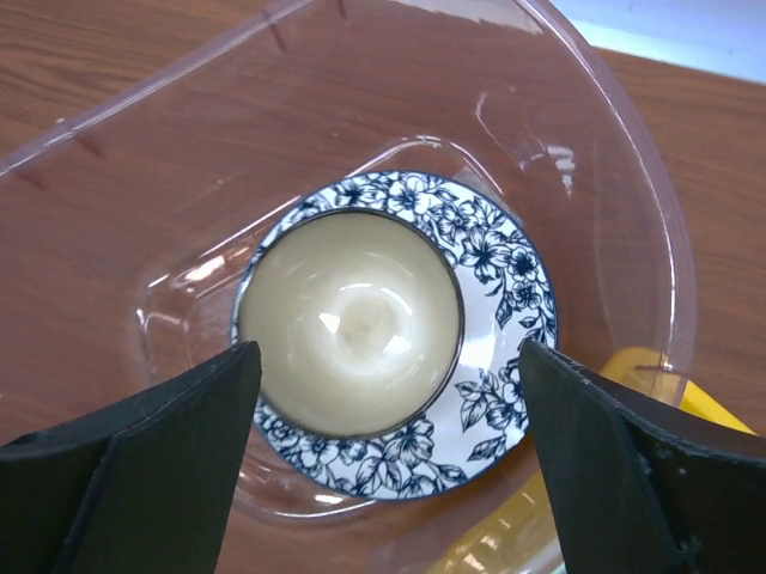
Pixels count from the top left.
In the camera view, which horizontal direction from the blue floral plate located at (x=474, y=421) is the gripper in?
A: right
B: left
B
If we drive the gripper forward 0.032 meters, do the fingertips stop short of the point where they'd be even with the blue floral plate located at (x=474, y=421)?
A: No
B: Yes
B
Relative to the blue floral plate located at (x=474, y=421), where is the cream-lined bowl located at (x=389, y=301) along the camera's left/right, up/down and forward/back axes?
A: left by 0.054 meters, up by 0.076 meters, forward by 0.006 meters
B: left by 0.054 meters, down by 0.076 meters, forward by 0.006 meters
C: right by 0.054 meters, down by 0.076 meters, forward by 0.006 meters
D: right by 0.054 meters, up by 0.076 meters, forward by 0.006 meters
A
